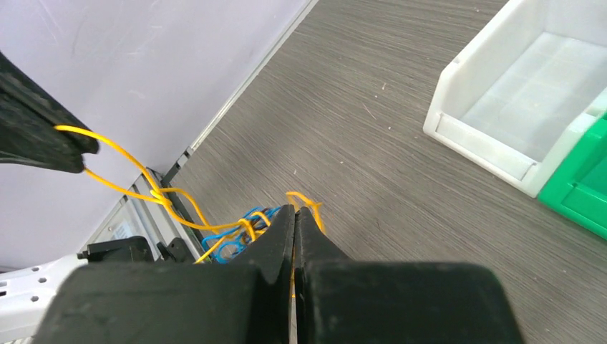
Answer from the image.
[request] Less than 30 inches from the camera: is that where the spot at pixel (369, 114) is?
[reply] Yes.
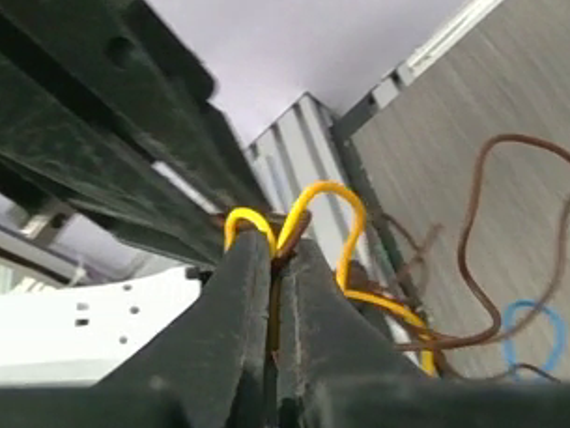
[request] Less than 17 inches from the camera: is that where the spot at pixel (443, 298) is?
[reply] No.
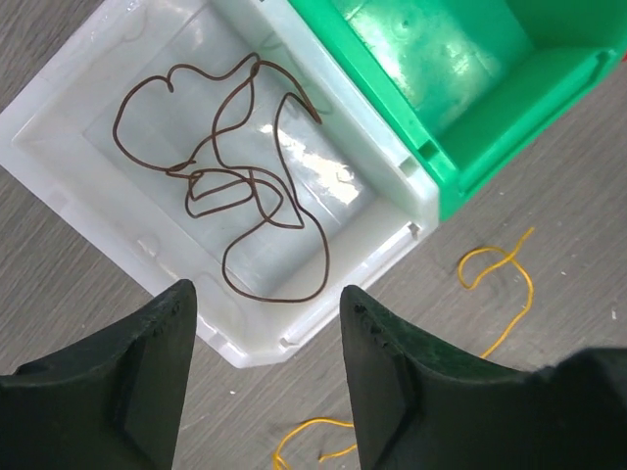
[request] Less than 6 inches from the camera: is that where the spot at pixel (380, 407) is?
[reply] Yes.
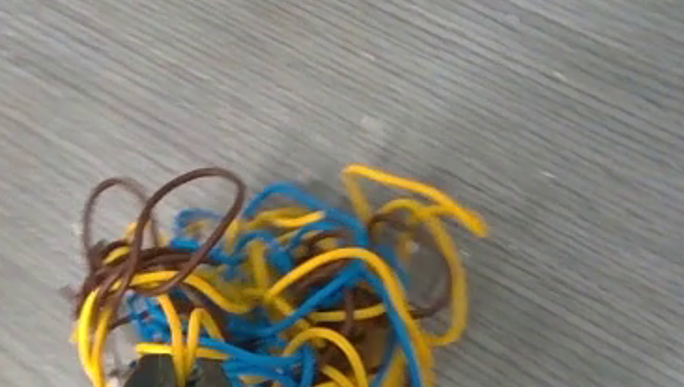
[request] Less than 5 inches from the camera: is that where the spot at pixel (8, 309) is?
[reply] No.
